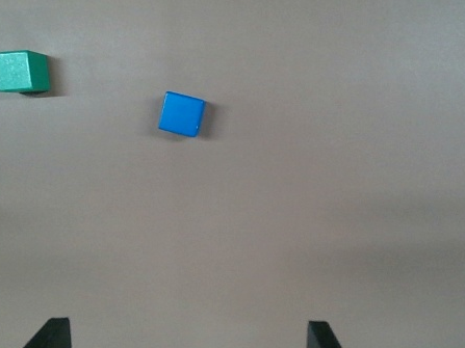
So is the small blue cube seen at <181, 114> left of the fingers, or right of them?
A. right B. left

B.

What's the distance from my viewpoint to the small blue cube seen at <181, 114>?
A. 24.5 cm B. 51.0 cm

B.

in the cam frame, jaws up or down toward the small blue cube seen at <181, 114>
A. down B. up

B.

